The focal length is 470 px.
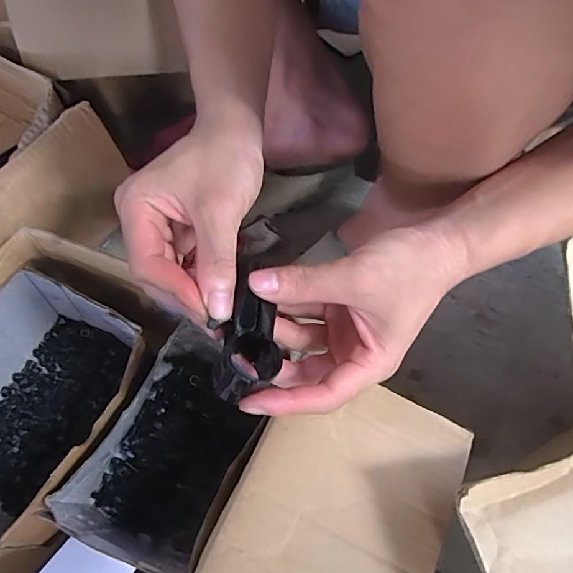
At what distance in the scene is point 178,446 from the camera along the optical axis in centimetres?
41.9

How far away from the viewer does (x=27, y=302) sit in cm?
44.4

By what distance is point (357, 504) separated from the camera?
315 millimetres

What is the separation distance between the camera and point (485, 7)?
20.2 cm

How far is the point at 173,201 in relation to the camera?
266mm

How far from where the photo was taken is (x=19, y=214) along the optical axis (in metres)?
0.467

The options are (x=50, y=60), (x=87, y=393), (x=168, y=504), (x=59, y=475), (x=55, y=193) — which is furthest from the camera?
(x=50, y=60)

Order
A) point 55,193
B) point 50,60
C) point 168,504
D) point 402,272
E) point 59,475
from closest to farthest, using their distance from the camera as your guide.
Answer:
point 402,272 → point 59,475 → point 168,504 → point 55,193 → point 50,60

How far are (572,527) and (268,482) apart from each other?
18.5 cm

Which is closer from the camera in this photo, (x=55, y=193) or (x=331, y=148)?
(x=55, y=193)

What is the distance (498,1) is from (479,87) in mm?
42

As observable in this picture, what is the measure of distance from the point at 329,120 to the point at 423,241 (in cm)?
30.1

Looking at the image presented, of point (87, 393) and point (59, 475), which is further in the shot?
point (87, 393)

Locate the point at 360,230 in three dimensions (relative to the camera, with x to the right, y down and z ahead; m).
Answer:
(0.067, -0.052, 0.473)

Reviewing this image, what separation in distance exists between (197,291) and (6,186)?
0.321 meters

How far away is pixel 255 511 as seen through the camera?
30.4 centimetres

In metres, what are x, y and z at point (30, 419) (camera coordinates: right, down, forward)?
(-0.257, 0.132, 0.434)

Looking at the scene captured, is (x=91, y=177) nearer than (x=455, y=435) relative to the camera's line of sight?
No

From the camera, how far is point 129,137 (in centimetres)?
68.3

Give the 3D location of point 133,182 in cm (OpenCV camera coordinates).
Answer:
(-8.8, -5.7, 26.2)

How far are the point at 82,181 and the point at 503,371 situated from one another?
19.90 inches

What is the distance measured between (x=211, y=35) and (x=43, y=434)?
0.374 m

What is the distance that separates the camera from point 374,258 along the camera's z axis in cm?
26.7
